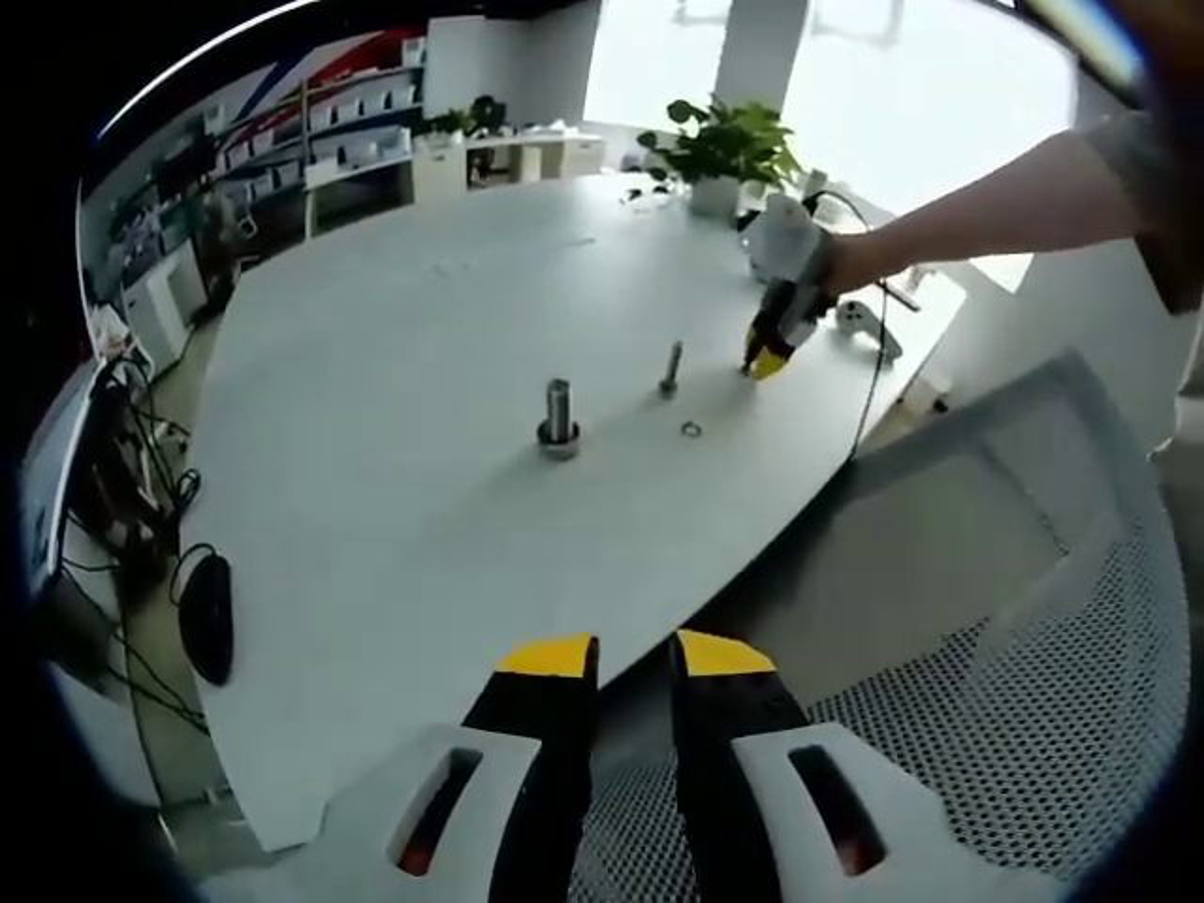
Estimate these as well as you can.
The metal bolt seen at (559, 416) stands 6.8 cm high.
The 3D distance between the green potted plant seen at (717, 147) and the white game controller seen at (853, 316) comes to 58.9 cm.
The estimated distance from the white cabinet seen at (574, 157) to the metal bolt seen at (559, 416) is 305.5 cm.
